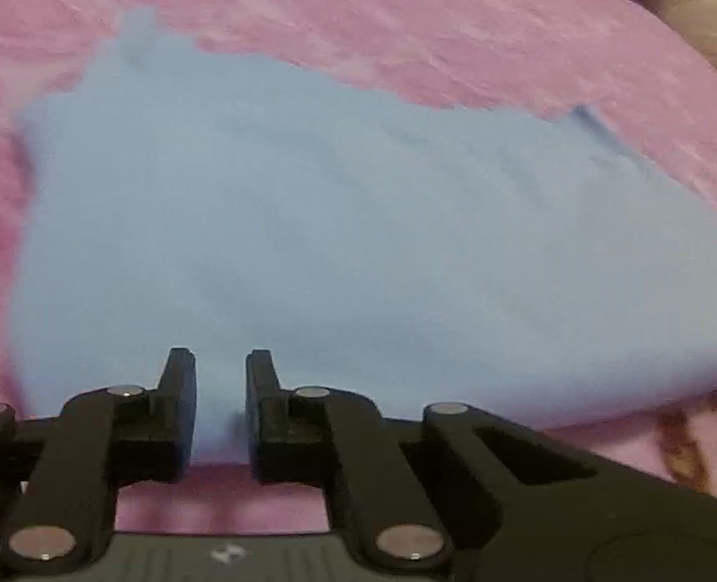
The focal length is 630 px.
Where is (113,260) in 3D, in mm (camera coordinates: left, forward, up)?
(80, 193, 9)

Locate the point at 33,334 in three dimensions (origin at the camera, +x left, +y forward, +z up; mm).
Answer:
(94, 166, -15)

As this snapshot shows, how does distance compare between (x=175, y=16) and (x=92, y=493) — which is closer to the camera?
(x=92, y=493)

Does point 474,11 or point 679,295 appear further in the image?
point 474,11

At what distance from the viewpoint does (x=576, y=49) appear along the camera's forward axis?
710 mm

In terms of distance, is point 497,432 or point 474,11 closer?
point 497,432

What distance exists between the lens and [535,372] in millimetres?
233

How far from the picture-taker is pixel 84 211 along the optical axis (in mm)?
202

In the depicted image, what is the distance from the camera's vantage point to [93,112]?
0.782 feet

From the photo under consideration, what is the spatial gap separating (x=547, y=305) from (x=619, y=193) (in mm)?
170

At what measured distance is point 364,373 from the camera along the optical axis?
19.6 cm

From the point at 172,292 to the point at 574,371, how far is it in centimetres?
15.8

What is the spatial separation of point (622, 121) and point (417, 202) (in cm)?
41.8

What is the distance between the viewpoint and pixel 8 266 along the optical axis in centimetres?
20.3

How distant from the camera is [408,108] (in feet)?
1.215

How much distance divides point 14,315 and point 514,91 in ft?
1.555

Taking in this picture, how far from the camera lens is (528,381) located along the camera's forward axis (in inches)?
8.96

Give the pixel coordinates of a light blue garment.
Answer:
[364,247]
